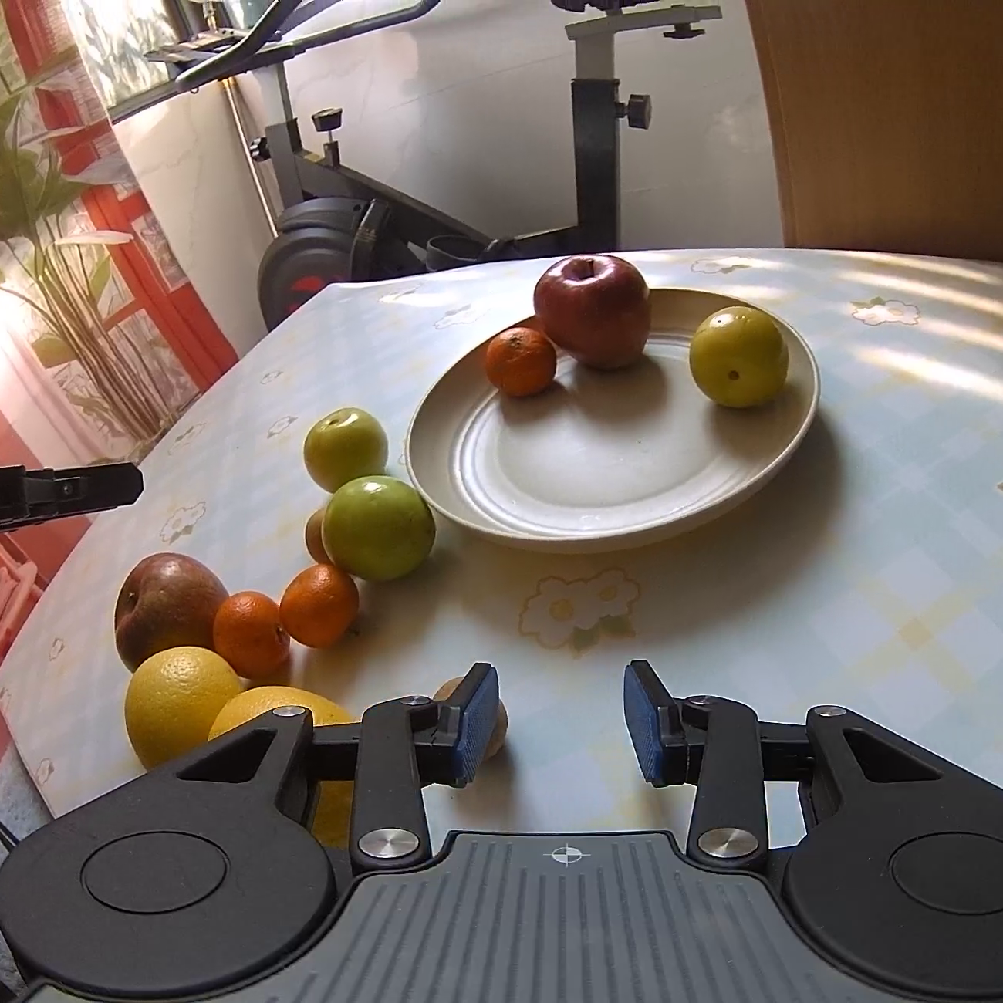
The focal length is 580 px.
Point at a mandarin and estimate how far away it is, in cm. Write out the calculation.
Pixel: (521, 361)
Edges: (483, 362), (556, 362)
Size in pixels = 556 - 483 = 73 px
Physical size ≈ 4.0 cm
Distance from the camera = focal length * physical size / size in pixels = 580 * 4.0 / 73 = 31.8 cm
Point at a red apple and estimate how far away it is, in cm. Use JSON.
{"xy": [592, 311], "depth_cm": 26.9}
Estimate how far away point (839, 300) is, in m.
0.312
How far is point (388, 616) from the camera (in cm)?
23.8
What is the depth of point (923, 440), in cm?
22.0
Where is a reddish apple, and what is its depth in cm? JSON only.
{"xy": [168, 610], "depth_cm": 20.6}
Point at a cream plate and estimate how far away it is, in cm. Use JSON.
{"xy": [587, 479], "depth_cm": 25.5}
